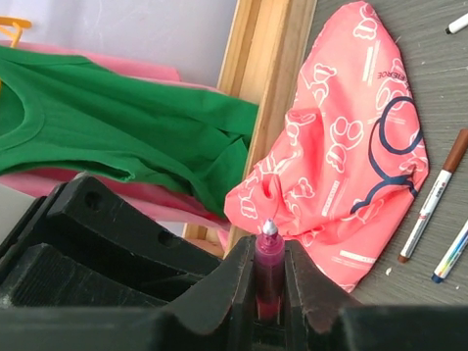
[request] Counting pixel columns from the left edge, does the pink patterned cloth located at [350, 162] come after the middle column?
[reply] yes
[request] Could the gripper sweep through the whole right half of the photo and hit the part of the pink patterned cloth located at [350, 162]?
[reply] yes
